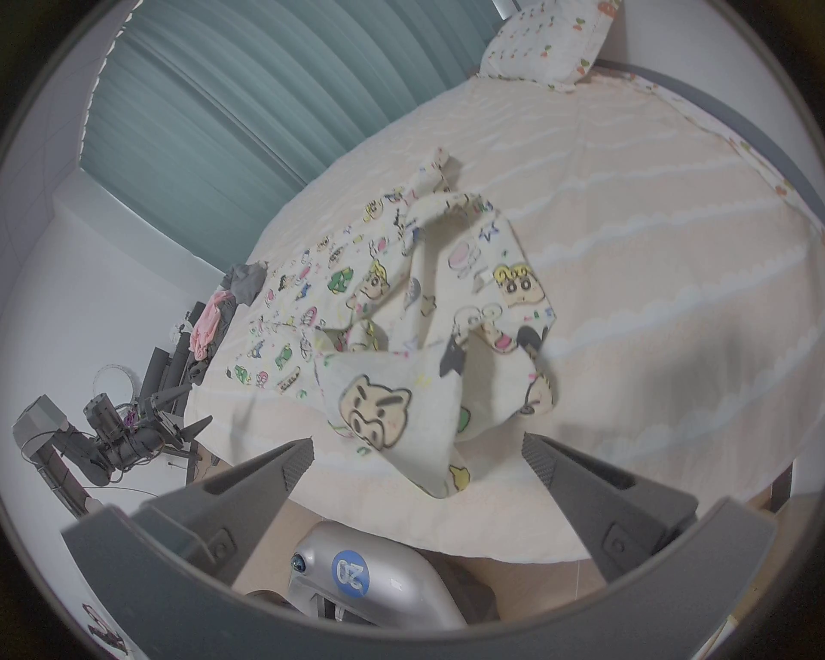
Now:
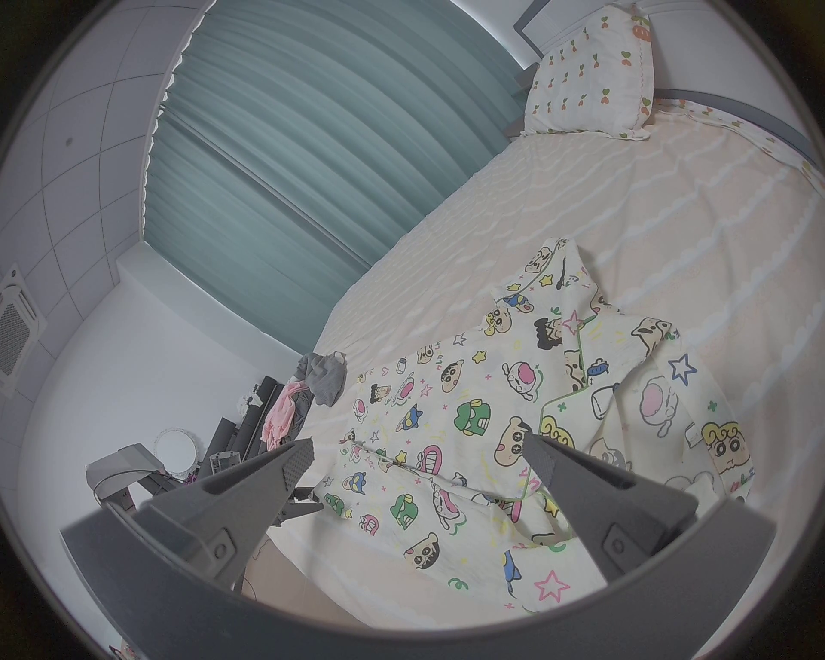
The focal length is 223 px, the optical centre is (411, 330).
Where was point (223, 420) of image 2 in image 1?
[156, 350]
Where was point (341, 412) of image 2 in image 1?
[256, 307]
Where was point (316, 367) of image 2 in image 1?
[240, 273]
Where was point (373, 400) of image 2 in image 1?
[280, 288]
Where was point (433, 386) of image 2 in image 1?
[322, 266]
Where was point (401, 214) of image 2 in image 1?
[345, 135]
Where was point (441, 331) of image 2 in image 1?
[339, 226]
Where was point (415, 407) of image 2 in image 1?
[307, 283]
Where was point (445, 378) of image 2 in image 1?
[332, 258]
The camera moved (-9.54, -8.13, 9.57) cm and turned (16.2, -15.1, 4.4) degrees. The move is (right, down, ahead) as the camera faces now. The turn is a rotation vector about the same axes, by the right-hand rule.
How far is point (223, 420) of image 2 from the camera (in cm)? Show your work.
Match in image 1: (156, 350)
Lens distortion: too large to triangulate
Depth by eye: about 168.3 cm
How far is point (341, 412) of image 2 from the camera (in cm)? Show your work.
Match in image 1: (256, 307)
Lens distortion: too large to triangulate
Depth by eye: about 54.9 cm
